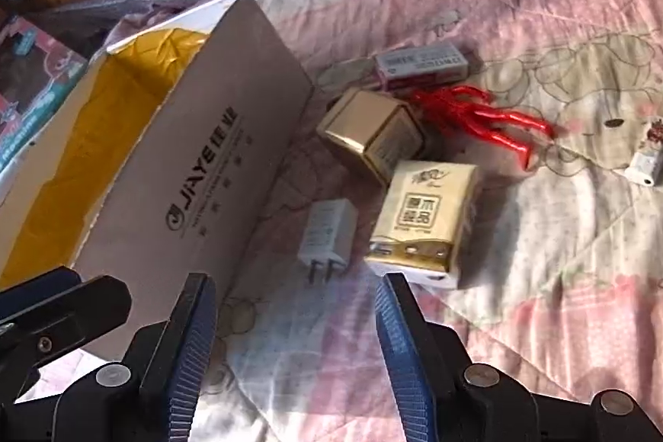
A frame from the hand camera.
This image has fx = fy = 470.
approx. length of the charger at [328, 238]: 4.8 cm
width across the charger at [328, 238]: 3.4 cm
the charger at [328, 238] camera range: 30.2 cm
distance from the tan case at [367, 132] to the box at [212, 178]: 11.8 cm
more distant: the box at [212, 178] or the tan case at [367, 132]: the box
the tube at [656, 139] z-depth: 21.7 cm
